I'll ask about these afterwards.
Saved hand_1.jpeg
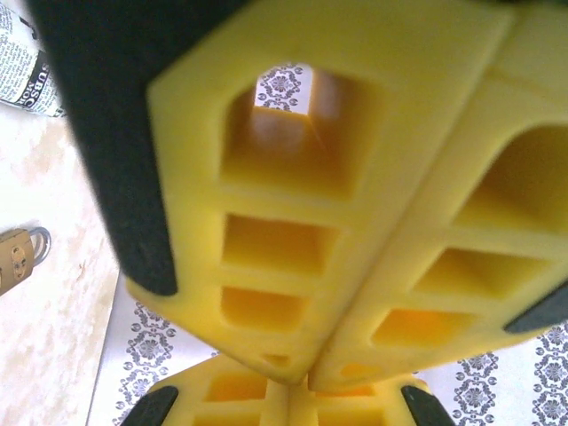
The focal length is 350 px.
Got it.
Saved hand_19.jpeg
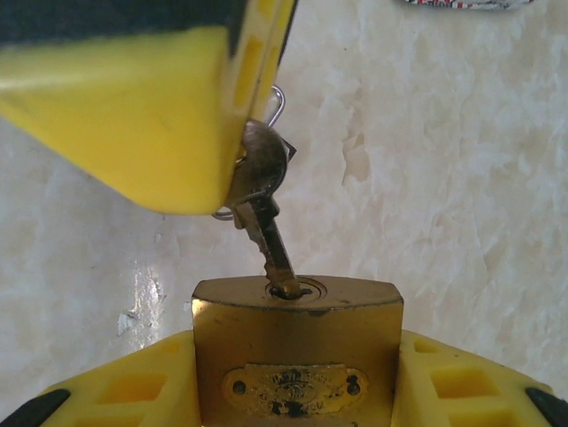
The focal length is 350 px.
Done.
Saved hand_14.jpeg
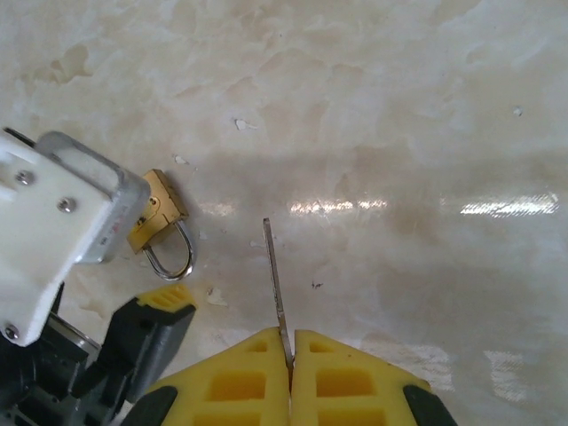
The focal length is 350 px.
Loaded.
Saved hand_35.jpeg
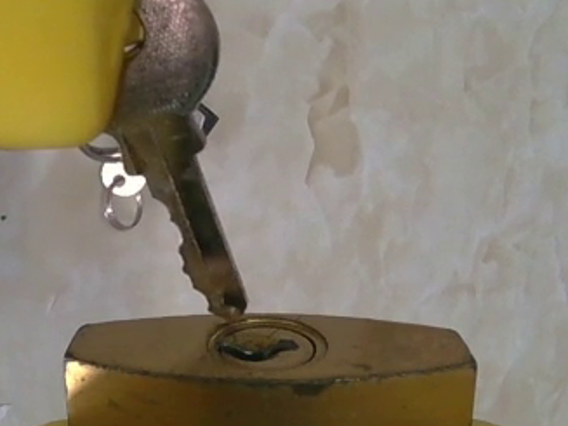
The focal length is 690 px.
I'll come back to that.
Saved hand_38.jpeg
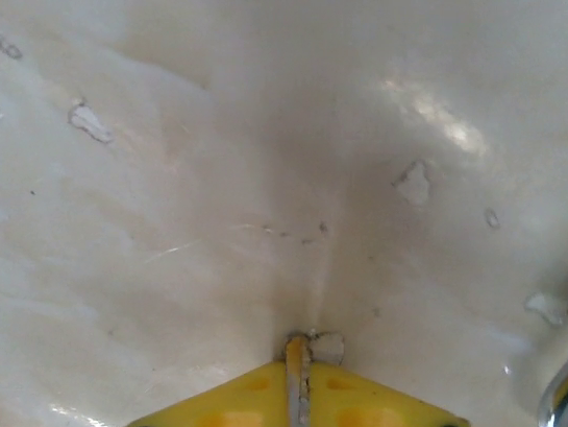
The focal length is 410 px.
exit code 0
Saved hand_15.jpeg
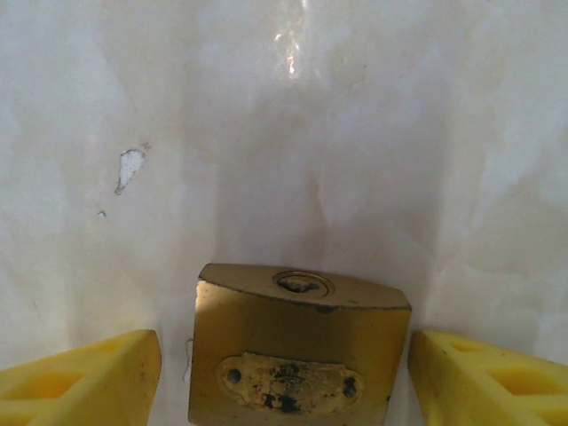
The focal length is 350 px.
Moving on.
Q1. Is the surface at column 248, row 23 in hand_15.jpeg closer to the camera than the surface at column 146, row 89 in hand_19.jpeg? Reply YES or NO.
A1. NO

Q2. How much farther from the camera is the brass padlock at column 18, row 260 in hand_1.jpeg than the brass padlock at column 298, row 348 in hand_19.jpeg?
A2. 22.6 cm

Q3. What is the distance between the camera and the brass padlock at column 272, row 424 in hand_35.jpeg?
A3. 7.5 cm

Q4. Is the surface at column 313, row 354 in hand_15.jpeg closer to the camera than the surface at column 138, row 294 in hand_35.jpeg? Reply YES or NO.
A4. YES

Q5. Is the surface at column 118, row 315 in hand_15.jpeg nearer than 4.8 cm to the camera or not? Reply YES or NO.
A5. NO

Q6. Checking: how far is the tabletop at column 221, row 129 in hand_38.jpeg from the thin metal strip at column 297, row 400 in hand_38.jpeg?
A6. 5.4 cm

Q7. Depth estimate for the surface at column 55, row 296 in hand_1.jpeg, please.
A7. 39.0 cm

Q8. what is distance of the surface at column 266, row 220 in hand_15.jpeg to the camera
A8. 8.6 cm

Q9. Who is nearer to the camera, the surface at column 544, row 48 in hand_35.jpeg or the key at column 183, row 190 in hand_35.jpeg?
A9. the key at column 183, row 190 in hand_35.jpeg

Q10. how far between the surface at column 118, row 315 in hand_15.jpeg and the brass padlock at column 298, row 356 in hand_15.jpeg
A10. 5.1 cm

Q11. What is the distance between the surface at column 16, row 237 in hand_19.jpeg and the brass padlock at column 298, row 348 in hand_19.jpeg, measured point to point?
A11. 22.1 cm

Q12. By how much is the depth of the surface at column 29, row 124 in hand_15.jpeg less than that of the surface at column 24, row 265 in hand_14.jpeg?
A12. 3.4 cm

